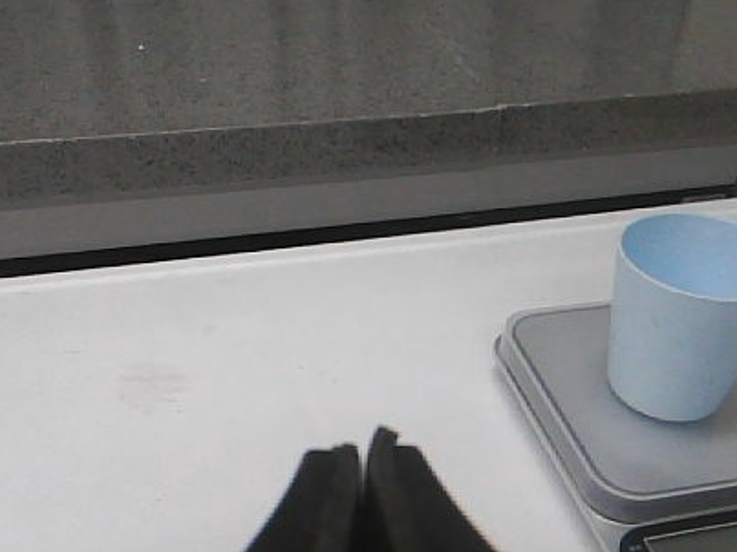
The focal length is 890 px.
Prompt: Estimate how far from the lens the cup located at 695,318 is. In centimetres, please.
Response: 39.5 centimetres

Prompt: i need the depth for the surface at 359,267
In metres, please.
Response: 0.619 metres

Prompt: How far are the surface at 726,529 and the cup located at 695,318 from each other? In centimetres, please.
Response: 9.8 centimetres

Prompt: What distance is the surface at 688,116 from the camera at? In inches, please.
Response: 25.9 inches

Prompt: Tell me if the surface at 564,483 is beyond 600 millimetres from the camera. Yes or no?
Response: no

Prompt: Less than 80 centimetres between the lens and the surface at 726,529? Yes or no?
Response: yes

